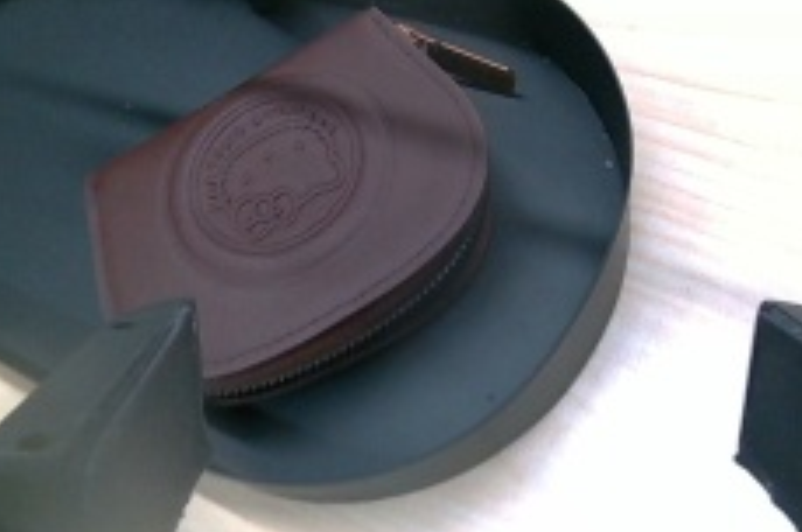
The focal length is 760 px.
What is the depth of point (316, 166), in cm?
19.4
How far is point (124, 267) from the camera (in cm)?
20.0
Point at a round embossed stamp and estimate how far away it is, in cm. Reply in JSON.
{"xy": [302, 222], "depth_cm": 18.9}
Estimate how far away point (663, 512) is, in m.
0.17
